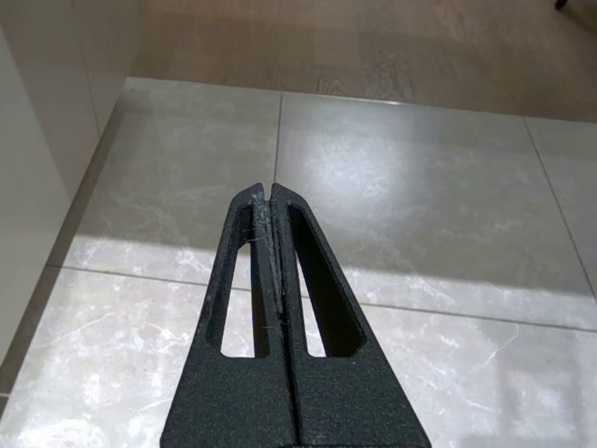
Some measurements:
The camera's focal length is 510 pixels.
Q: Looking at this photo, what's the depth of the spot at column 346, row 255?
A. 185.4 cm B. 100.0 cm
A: B
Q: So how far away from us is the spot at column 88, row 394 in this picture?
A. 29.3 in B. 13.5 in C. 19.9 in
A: A
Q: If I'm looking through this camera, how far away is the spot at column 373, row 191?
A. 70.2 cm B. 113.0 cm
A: B
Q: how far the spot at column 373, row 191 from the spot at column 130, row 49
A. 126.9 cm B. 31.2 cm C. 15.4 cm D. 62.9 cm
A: D
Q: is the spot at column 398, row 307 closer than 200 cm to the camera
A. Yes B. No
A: A
